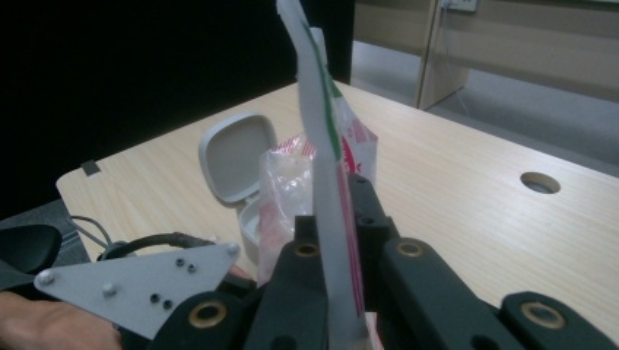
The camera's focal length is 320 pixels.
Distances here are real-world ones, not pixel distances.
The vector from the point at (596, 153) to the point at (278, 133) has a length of 179.3 centimeters.
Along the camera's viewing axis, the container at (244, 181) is 29.7 centimeters out.
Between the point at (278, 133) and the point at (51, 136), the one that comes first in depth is the point at (278, 133).
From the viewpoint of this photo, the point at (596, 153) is 157.8 centimeters away.
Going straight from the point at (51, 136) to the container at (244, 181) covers 84.2 centimeters.
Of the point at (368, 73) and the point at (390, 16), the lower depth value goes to the point at (390, 16).
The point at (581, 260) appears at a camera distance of 35.4 centimeters.
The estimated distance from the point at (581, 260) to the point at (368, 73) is 227.2 centimeters.
